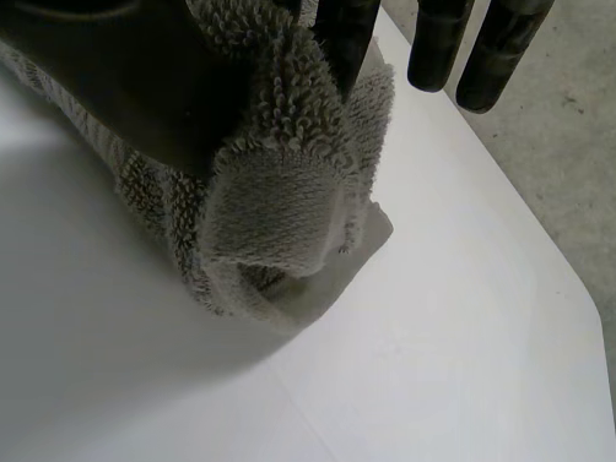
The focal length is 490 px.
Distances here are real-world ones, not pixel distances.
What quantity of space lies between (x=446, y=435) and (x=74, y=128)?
19.9 cm

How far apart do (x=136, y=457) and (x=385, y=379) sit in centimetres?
11.8

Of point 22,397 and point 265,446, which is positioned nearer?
point 22,397

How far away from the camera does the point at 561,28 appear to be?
1.833 ft

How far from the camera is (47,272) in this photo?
0.125m

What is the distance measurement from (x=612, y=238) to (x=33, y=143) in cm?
65.0

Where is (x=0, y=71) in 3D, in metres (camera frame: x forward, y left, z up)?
(0.148, 0.098, 0.051)

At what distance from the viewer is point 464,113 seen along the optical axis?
63.1cm

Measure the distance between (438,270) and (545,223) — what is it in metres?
0.400

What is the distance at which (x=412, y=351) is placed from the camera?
0.771ft

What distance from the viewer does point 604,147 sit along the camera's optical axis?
57.8 centimetres

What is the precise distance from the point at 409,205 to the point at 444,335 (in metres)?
0.094

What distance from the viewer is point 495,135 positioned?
62.6 centimetres

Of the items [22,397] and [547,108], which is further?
[547,108]

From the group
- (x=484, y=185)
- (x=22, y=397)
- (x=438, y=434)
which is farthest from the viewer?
(x=484, y=185)

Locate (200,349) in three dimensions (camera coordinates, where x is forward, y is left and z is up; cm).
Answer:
(14.7, 3.3, -3.6)

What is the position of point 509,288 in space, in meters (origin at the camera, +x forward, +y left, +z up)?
(0.391, -0.160, -0.046)

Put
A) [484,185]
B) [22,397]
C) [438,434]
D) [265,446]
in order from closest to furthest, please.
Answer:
[22,397], [265,446], [438,434], [484,185]

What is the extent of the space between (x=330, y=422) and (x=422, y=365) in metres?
0.079

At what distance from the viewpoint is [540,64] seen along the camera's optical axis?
22.80 inches

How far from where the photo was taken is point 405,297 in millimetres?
256

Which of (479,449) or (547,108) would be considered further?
(547,108)

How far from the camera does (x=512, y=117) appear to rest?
61.1 centimetres
